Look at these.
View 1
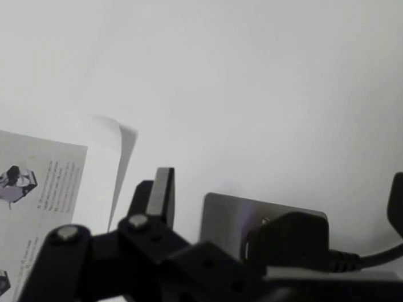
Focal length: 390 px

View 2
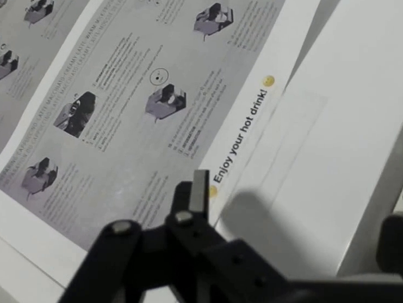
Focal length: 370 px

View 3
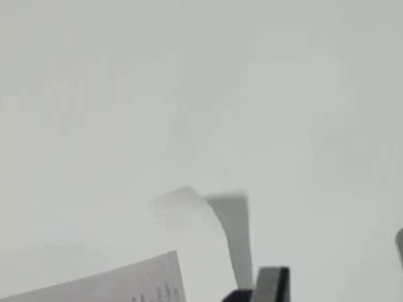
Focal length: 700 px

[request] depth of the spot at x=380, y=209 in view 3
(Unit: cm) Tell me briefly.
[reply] About 24.3 centimetres.
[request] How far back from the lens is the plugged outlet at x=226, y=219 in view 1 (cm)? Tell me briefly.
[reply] Estimated at 25.1 centimetres.
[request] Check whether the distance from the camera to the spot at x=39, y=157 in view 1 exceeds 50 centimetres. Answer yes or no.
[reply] No.
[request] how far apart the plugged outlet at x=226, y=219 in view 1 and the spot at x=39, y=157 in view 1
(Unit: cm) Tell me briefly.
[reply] About 12.1 centimetres.
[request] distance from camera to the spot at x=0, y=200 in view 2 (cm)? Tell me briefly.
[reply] About 22.3 centimetres from the camera.
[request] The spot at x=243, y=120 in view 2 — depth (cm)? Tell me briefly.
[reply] It's about 18.9 centimetres away.
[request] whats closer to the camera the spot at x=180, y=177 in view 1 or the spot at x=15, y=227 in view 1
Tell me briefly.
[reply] It looks like the spot at x=15, y=227 in view 1 is nearer.
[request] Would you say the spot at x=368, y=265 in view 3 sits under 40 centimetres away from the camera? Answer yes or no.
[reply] Yes.
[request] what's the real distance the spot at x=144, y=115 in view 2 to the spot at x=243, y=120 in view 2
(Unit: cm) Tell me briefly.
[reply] Somewhere around 5.6 centimetres.
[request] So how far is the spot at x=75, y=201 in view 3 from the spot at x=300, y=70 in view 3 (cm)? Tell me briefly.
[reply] ~10.3 centimetres
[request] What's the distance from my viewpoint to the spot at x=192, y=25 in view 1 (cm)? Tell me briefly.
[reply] The camera is 29.0 centimetres from the spot at x=192, y=25 in view 1.
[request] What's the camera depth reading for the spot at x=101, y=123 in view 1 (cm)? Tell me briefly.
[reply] Its depth is about 23.8 centimetres.
